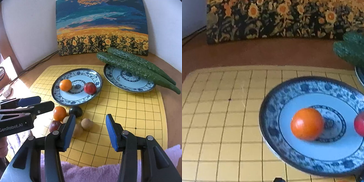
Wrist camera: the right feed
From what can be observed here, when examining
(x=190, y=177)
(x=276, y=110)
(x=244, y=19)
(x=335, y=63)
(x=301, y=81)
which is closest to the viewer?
(x=190, y=177)

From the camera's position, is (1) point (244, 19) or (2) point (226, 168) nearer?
(2) point (226, 168)

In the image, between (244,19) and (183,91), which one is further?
(244,19)

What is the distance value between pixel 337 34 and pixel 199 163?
38.2 cm

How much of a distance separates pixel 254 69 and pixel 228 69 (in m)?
0.043

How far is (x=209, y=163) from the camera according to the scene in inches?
6.60

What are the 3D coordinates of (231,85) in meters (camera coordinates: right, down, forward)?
(-0.061, -0.010, 0.260)

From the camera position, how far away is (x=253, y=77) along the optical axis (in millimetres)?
272

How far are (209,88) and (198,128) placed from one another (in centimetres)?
7.2

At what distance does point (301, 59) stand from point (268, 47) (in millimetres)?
76

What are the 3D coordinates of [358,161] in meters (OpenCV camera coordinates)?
(0.085, 0.070, 0.154)

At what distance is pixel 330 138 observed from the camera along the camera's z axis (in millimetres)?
183

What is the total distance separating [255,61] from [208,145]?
0.569 feet

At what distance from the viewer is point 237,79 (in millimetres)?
269

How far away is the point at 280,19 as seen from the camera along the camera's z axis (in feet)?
1.228

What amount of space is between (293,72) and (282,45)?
0.102 m

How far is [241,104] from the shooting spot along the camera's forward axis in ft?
0.753

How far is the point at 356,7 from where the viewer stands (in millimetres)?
371

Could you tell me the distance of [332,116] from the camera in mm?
208

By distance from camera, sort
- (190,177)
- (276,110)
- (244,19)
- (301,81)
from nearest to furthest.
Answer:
(190,177) → (276,110) → (301,81) → (244,19)

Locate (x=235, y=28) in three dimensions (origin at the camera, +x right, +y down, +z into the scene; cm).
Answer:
(-8.7, -13.8, 37.1)

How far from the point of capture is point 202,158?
0.172 metres

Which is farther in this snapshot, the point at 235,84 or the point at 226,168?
the point at 235,84
